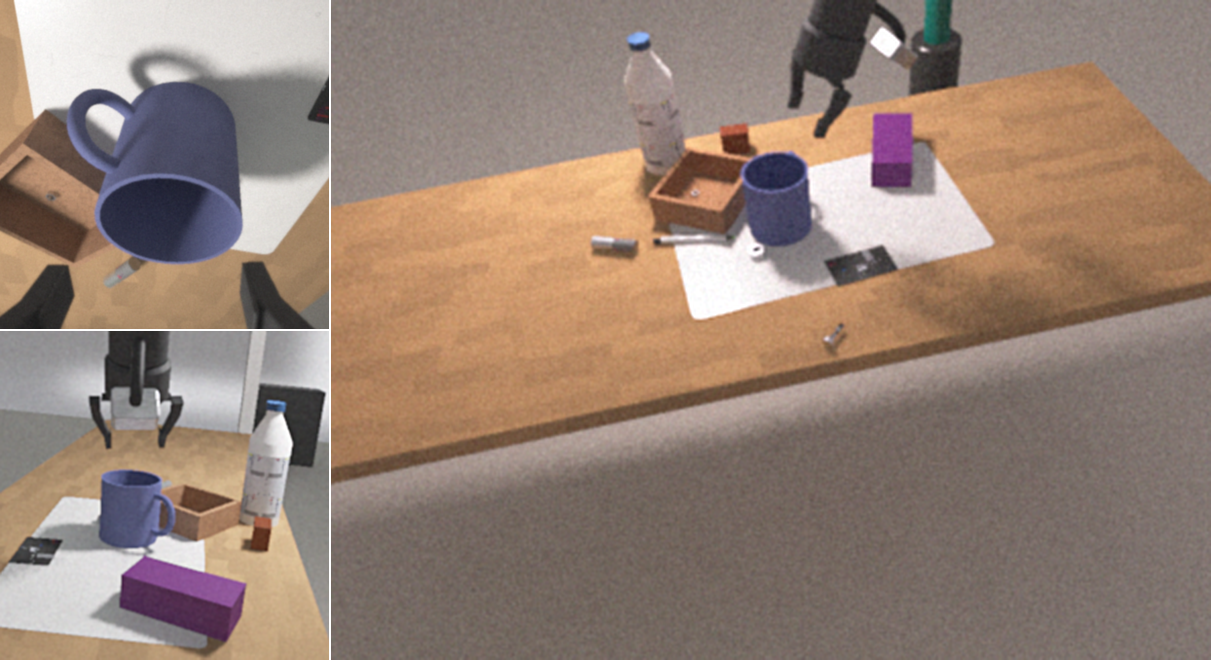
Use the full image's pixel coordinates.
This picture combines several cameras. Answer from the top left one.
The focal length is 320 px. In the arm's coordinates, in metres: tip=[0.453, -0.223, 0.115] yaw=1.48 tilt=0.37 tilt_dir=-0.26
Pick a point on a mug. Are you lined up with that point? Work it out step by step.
Mug: pixel (165, 147)
Spot straight below the gripper: (183, 76)
Error right in the image ~ -0.006 m
Error up in the image ~ -0.005 m
Image right, in the arm's axes = (cos(yaw), sin(yaw)) = (cos(1.48), sin(1.48)) = (0.091, 0.996)
Image up, in the arm's axes = (-sin(yaw), cos(yaw)) = (-0.996, 0.091)
Move = error right * image right + error up * image up = -0.006 * (0.091, 0.996) + (-0.005) * (-0.996, 0.091) = (0.004, -0.006) m
Target = tip + move = (0.453, -0.223) + (0.004, -0.006) = (0.457, -0.229) m
Distance to move = sqrt(0.004**2 + (-0.006)**2) = 0.007 m
Lined up (within 0.02 m)? 0.007 < 0.02, so yes
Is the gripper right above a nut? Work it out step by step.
Nut: pixel (51, 195)
Spot straight below the gripper: (183, 76)
Error right in the image ~ -0.130 m
Error up in the image ~ -0.123 m
Image right, in the arm's axes = (cos(yaw), sin(yaw)) = (cos(1.48), sin(1.48)) = (0.091, 0.996)
Image up, in the arm's axes = (-sin(yaw), cos(yaw)) = (-0.996, 0.091)
Move = error right * image right + error up * image up = -0.130 * (0.091, 0.996) + (-0.123) * (-0.996, 0.091) = (0.111, -0.141) m
Target = tip + move = (0.453, -0.223) + (0.111, -0.141) = (0.564, -0.364) m
Distance to move = sqrt(0.111**2 + (-0.141)**2) = 0.179 m
Lined up (within 0.02 m)? 0.179 >= 0.02, so no
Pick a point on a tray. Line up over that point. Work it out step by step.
Tray: pixel (29, 187)
Spot straight below the gripper: (183, 76)
Error right in the image ~ -0.152 m
Error up in the image ~ -0.119 m
Image right, in the arm's axes = (cos(yaw), sin(yaw)) = (cos(1.48), sin(1.48)) = (0.091, 0.996)
Image up, in the arm's axes = (-sin(yaw), cos(yaw)) = (-0.996, 0.091)
Move = error right * image right + error up * image up = -0.152 * (0.091, 0.996) + (-0.119) * (-0.996, 0.091) = (0.105, -0.162) m
Target = tip + move = (0.453, -0.223) + (0.105, -0.162) = (0.558, -0.385) m
Distance to move = sqrt(0.105**2 + (-0.162)**2) = 0.193 m
Lined up already (within 0.02 m)? 0.193 >= 0.02, so no
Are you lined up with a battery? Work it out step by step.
Battery: pixel (122, 271)
Spot straight below the gripper: (183, 76)
Error right in the image ~ -0.079 m
Error up in the image ~ -0.256 m
Image right, in the arm's axes = (cos(yaw), sin(yaw)) = (cos(1.48), sin(1.48)) = (0.091, 0.996)
Image up, in the arm's axes = (-sin(yaw), cos(yaw)) = (-0.996, 0.091)
Move = error right * image right + error up * image up = -0.079 * (0.091, 0.996) + (-0.256) * (-0.996, 0.091) = (0.248, -0.102) m
Target = tip + move = (0.453, -0.223) + (0.248, -0.102) = (0.701, -0.325) m
Distance to move = sqrt(0.248**2 + (-0.102)**2) = 0.268 m
Lined up (within 0.02 m)? 0.268 >= 0.02, so no
